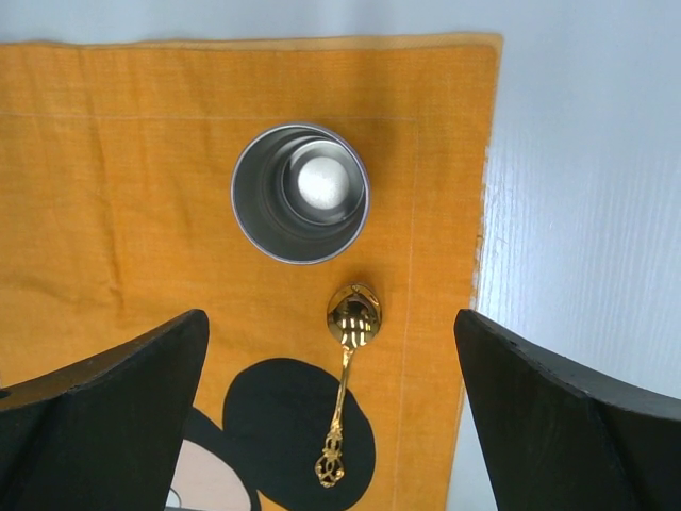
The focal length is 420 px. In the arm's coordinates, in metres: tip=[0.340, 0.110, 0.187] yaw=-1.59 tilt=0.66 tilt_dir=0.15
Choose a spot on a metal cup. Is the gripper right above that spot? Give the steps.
Metal cup: at (299, 180)
Where the gripper would land: (361, 237)
Gap right in the picture ≈ -0.047 m
Gap up in the picture ≈ 0.041 m
Picture right, in the arm's axes = (cos(yaw), sin(yaw)) = (cos(-1.59), sin(-1.59)) = (-0.019, -1.000)
Picture up, in the arm's axes = (-sin(yaw), cos(yaw)) = (1.000, -0.019)
Move = gap right × picture right + gap up × picture up = -0.047 × (-0.019, -1.000) + 0.041 × (1.000, -0.019) = (0.042, 0.046) m
Target = tip + move = (0.340, 0.110) + (0.042, 0.046) = (0.382, 0.156) m
Length of the move = √(0.042² + 0.046²) = 0.062 m
Lined up (within 0.02 m)? 0.062 ≥ 0.02, so no
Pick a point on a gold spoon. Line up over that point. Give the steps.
Gold spoon: at (353, 311)
Where the gripper would land: (361, 237)
Gap right in the picture ≈ -0.003 m
Gap up in the picture ≈ -0.051 m
Picture right, in the arm's axes = (cos(yaw), sin(yaw)) = (cos(-1.59), sin(-1.59)) = (-0.019, -1.000)
Picture up, in the arm's axes = (-sin(yaw), cos(yaw)) = (1.000, -0.019)
Move = gap right × picture right + gap up × picture up = -0.003 × (-0.019, -1.000) + (-0.051) × (1.000, -0.019) = (-0.051, 0.004) m
Target = tip + move = (0.340, 0.110) + (-0.051, 0.004) = (0.289, 0.114) m
Length of the move = √((-0.051)² + 0.004²) = 0.051 m
Lined up before moving (within 0.02 m)? 0.051 ≥ 0.02, so no
